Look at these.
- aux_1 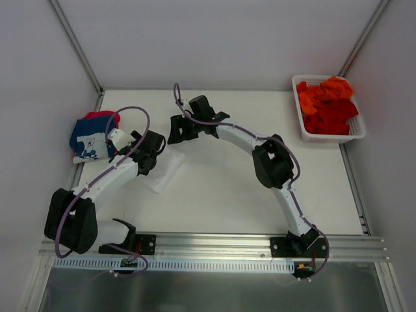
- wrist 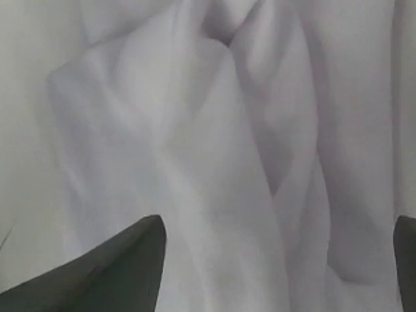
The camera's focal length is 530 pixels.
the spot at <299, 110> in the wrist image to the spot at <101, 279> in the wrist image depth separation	10.3 centimeters
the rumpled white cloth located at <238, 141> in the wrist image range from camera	19.4 centimeters
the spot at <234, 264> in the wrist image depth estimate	18.9 centimeters
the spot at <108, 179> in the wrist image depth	32.1 centimeters
